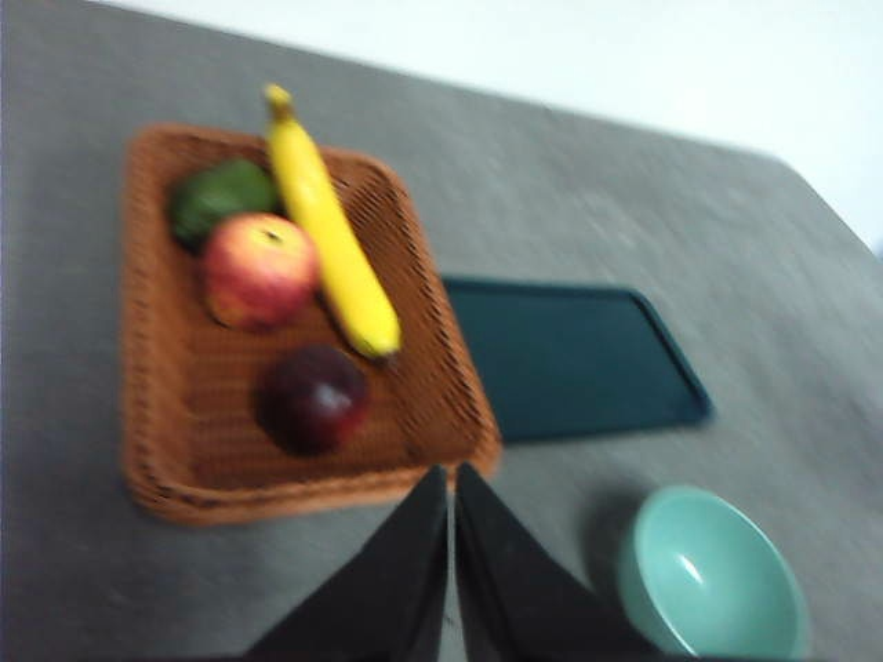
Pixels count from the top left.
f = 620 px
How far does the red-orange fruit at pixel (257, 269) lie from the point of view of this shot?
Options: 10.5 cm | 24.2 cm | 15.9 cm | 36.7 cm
36.7 cm

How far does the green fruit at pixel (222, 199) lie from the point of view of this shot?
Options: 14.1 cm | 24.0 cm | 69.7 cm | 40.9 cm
40.9 cm

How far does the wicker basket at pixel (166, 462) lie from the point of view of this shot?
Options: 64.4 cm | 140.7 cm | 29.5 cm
29.5 cm

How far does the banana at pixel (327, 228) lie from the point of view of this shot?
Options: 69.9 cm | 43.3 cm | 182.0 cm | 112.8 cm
43.3 cm

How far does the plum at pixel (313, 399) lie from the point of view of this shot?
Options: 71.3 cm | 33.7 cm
33.7 cm

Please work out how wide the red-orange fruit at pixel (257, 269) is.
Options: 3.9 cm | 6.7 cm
6.7 cm

